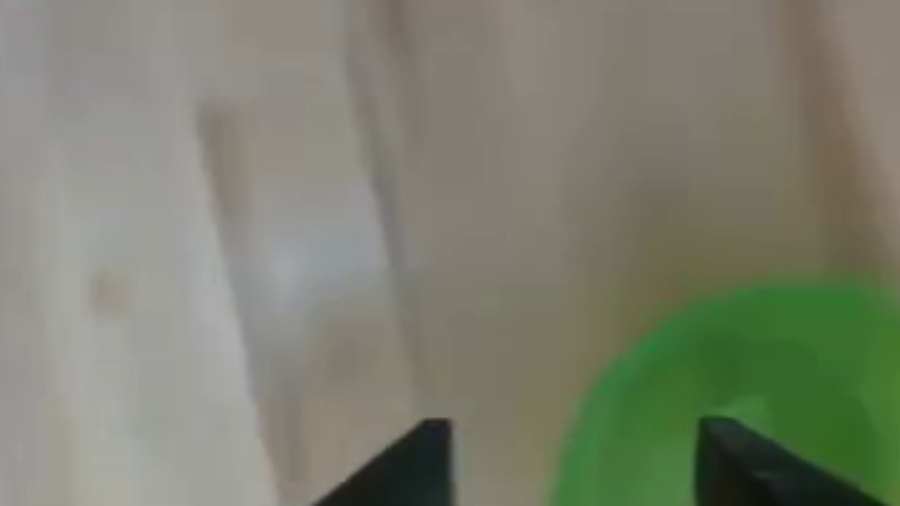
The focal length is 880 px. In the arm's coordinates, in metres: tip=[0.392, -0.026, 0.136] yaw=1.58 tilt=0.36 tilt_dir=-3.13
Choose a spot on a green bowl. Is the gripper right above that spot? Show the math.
Green bowl: pixel (839, 394)
Going straight down, the gripper lands at: (553, 393)
Error right in the picture ≈ 0.082 m
Error up in the picture ≈ -0.001 m
Picture right, in the arm's axes = (cos(yaw), sin(yaw)) = (cos(1.58), sin(1.58)) = (-0.009, 1.000)
Picture up, in the arm's axes = (-sin(yaw), cos(yaw)) = (-1.000, -0.009)
Move = error right * picture right + error up * picture up = 0.082 * (-0.009, 1.000) + (-0.001) * (-1.000, -0.009) = (0.000, 0.082) m
Target = tip + move = (0.392, -0.026) + (0.000, 0.082) = (0.392, 0.056) m
Distance to move = sqrt(0.000^2 + 0.082^2) = 0.082 m
Lined up (within 0.02 m)? 0.082 >= 0.02, so no
